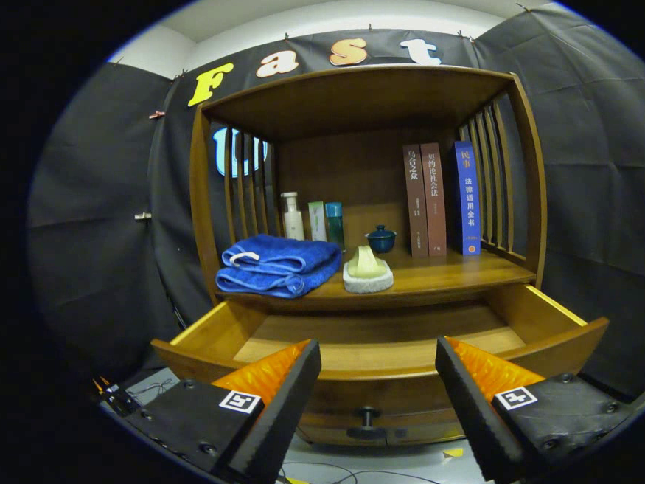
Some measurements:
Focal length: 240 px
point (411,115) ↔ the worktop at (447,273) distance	16.1 inches
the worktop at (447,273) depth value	13.5 inches
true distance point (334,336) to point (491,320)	11.3 inches
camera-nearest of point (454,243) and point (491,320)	point (491,320)
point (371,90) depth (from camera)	13.3 inches
